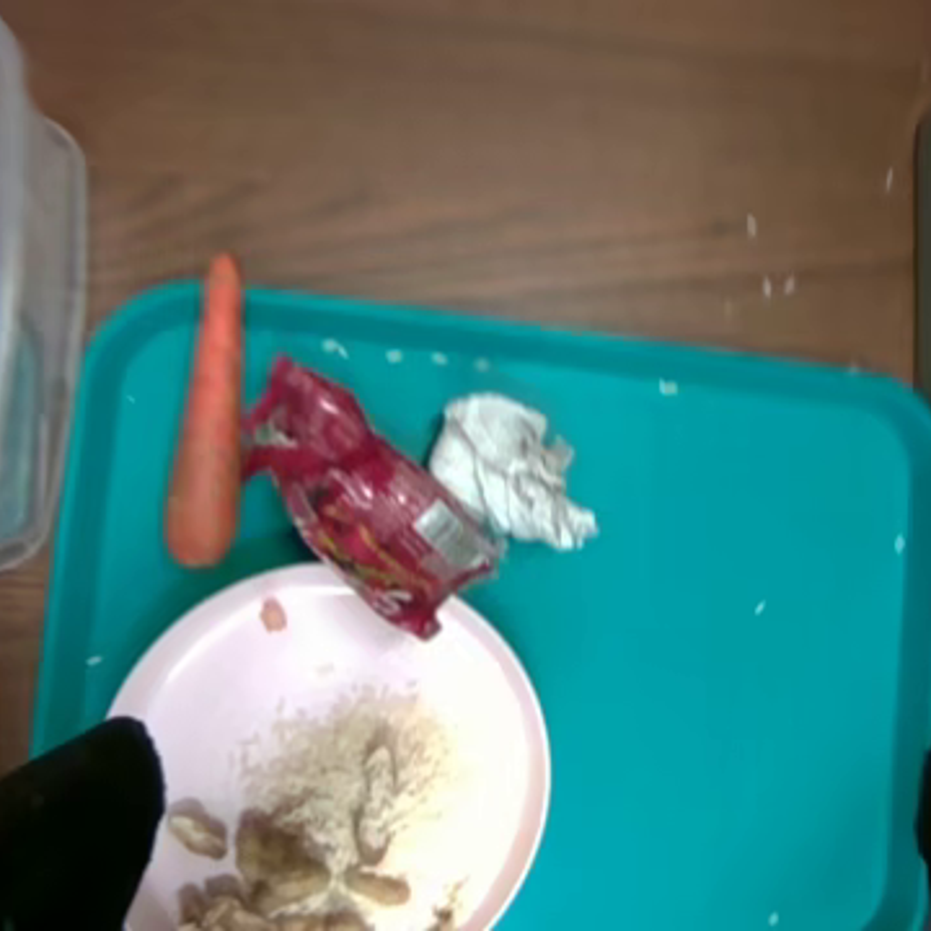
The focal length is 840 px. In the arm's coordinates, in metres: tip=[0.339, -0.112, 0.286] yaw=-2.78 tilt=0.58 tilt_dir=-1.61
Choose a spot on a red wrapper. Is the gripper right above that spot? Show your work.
Red wrapper: at (381, 521)
Going straight down, the gripper lands at: (388, 596)
Error right in the image: about -0.002 m
Error up in the image: about 0.029 m
Image right, in the arm's axes = (cos(yaw), sin(yaw)) = (cos(-2.78), sin(-2.78)) = (-0.935, -0.354)
Image up, in the arm's axes = (-sin(yaw), cos(yaw)) = (0.354, -0.935)
Move = error right * image right + error up * image up = -0.002 * (-0.935, -0.354) + 0.029 * (0.354, -0.935) = (0.012, -0.026) m
Target = tip + move = (0.339, -0.112) + (0.012, -0.026) = (0.351, -0.138) m
Distance to move = sqrt(0.012^2 + (-0.026)^2) = 0.029 m
Lined up (within 0.02 m)? 0.029 >= 0.02, so no
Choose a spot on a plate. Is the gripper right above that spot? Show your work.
Plate: at (234, 676)
Going straight down, the gripper lands at: (388, 596)
Error right in the image: about -0.061 m
Error up in the image: about -0.037 m
Image right, in the arm's axes = (cos(yaw), sin(yaw)) = (cos(-2.78), sin(-2.78)) = (-0.935, -0.354)
Image up, in the arm's axes = (-sin(yaw), cos(yaw)) = (0.354, -0.935)
Move = error right * image right + error up * image up = -0.061 * (-0.935, -0.354) + (-0.037) * (0.354, -0.935) = (0.044, 0.056) m
Target = tip + move = (0.339, -0.112) + (0.044, 0.056) = (0.383, -0.056) m
Distance to move = sqrt(0.044^2 + 0.056^2) = 0.071 m
Lined up (within 0.02 m)? 0.071 >= 0.02, so no
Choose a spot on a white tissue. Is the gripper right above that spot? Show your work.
White tissue: at (497, 464)
Going straight down, the gripper lands at: (388, 596)
Error right in the image: about 0.045 m
Error up in the image: about 0.053 m
Image right, in the arm's axes = (cos(yaw), sin(yaw)) = (cos(-2.78), sin(-2.78)) = (-0.935, -0.354)
Image up, in the arm's axes = (-sin(yaw), cos(yaw)) = (0.354, -0.935)
Move = error right * image right + error up * image up = 0.045 * (-0.935, -0.354) + 0.053 * (0.354, -0.935) = (-0.023, -0.065) m
Target = tip + move = (0.339, -0.112) + (-0.023, -0.065) = (0.316, -0.177) m
Distance to move = sqrt((-0.023)^2 + (-0.065)^2) = 0.069 m
Lined up (within 0.02 m)? 0.069 >= 0.02, so no
